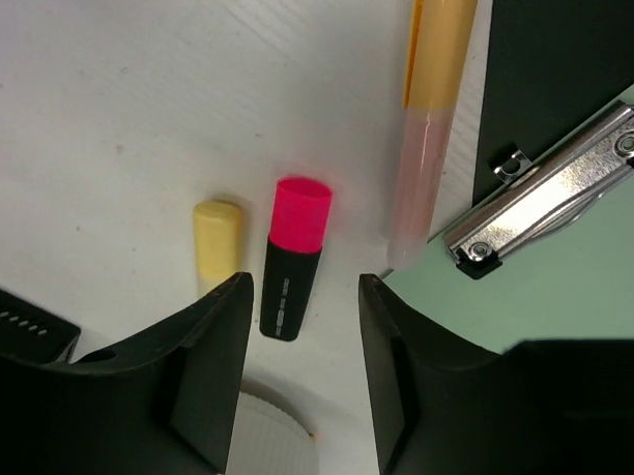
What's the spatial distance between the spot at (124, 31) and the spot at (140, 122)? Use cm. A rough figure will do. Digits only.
4
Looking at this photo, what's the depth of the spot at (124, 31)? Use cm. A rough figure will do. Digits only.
17
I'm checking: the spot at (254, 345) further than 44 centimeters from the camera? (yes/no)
No.
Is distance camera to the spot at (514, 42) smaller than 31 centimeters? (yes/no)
Yes.
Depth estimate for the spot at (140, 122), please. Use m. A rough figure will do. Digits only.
0.19
